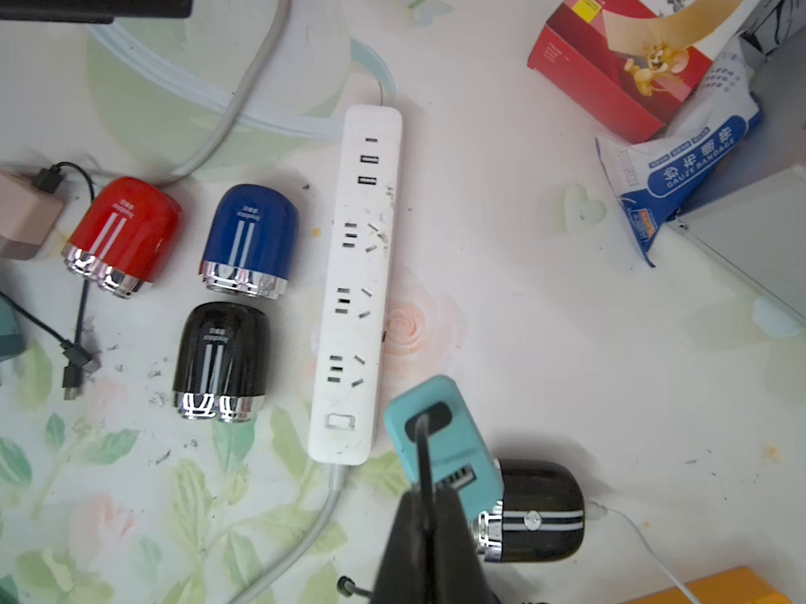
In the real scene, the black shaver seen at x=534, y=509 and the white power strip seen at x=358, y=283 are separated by 17.2 centimeters, point to point.
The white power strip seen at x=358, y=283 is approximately 4.1 centimeters in width.
